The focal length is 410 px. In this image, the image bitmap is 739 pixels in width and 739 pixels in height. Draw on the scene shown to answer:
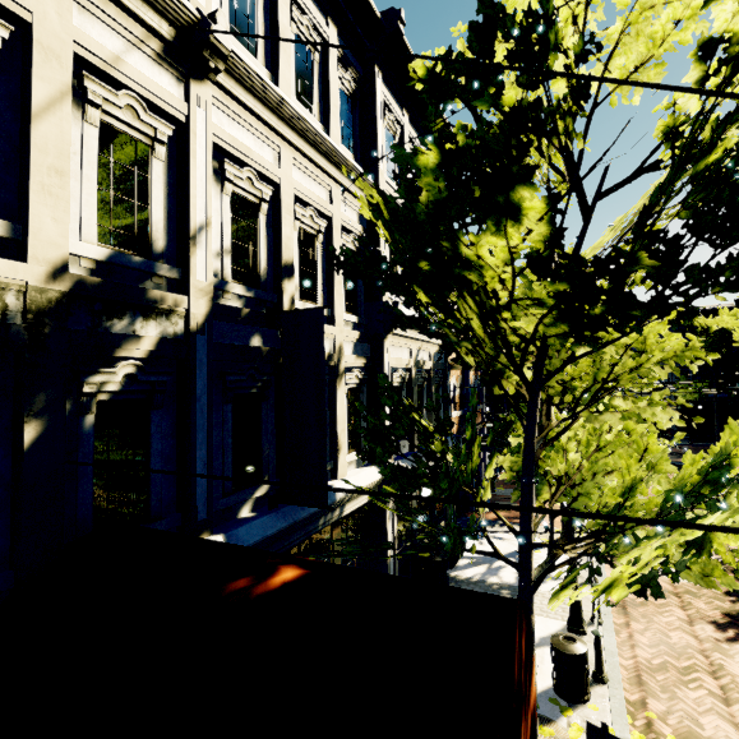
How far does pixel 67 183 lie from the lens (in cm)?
392

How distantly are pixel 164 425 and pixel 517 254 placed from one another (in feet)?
14.5

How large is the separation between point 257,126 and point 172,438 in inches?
189

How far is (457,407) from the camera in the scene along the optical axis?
16546mm

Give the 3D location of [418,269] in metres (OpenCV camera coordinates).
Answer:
(0.60, -1.23, 4.96)

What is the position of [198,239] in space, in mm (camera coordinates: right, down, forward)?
(-2191, -1683, 5270)

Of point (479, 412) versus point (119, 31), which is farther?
point (479, 412)

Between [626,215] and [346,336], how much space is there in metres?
5.65

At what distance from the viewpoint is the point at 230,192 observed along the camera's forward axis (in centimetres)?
595

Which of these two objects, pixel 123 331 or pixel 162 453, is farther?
pixel 162 453

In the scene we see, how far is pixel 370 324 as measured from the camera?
9576mm

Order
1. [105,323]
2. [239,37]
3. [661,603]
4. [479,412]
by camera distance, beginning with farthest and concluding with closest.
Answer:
[479,412], [661,603], [239,37], [105,323]

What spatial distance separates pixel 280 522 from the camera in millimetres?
6184

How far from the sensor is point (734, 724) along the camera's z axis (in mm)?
6714

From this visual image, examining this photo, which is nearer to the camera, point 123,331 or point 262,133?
point 123,331

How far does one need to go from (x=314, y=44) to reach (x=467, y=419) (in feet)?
12.8

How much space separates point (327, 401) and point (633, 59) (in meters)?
6.82

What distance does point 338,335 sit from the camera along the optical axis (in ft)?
27.0

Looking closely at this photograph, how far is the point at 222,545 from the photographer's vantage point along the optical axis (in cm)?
376

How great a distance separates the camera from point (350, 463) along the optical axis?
8858 mm

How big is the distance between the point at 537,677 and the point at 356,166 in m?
10.8

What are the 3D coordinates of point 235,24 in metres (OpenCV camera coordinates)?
(-2.06, -5.33, 6.21)

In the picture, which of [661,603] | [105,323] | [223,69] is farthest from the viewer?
[661,603]
